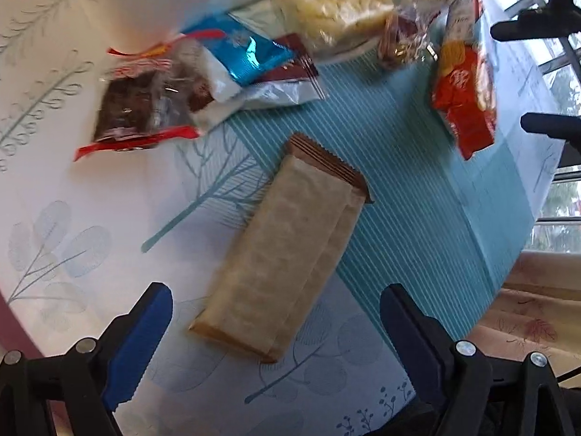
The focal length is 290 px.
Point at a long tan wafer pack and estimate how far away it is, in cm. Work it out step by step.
Position in the image: (284, 248)
Endpoints: (242, 229), (329, 277)
Size in the image = √((329 - 242)² + (277 - 229)²) = 99 px
Actual size ≈ 5.7 cm
Distance from the camera = focal length · actual size / size in the image = 290 · 5.7 / 99 = 16.7 cm
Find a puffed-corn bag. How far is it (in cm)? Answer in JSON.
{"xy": [331, 3], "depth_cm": 15.4}
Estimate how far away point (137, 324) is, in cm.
8.1
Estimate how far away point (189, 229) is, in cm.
16.2
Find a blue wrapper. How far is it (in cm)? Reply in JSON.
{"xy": [237, 50], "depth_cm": 13.8}
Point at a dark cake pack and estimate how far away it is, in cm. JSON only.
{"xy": [143, 102], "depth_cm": 13.2}
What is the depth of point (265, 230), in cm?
15.7
